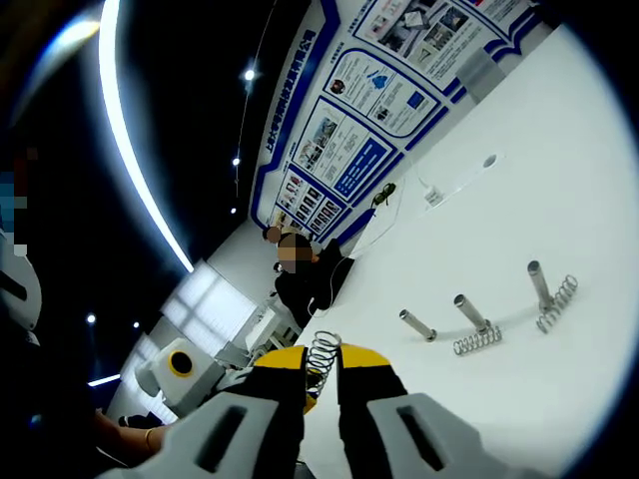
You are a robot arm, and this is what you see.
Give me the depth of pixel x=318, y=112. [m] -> Pixel x=318, y=112 sits about 2.13m away.
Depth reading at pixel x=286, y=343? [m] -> It's 2.35m away.
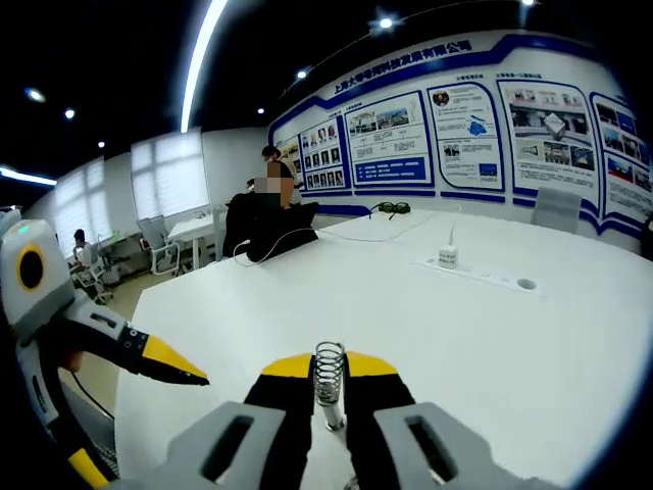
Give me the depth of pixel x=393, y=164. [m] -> Pixel x=393, y=164 sits about 2.27m away.
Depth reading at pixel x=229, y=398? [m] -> It's 0.16m away.
